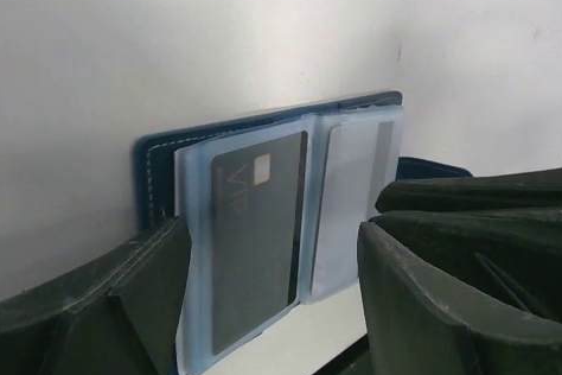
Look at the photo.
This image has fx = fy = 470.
Q: What's the lateral misalignment of the credit card at x=259, y=178 relative to the jaws in cm? Use signs: + is left.
A: 0.6
Q: how far in front of the tool tip is the credit card at x=259, y=178, along the approach
Measure in cm.
A: 3.2
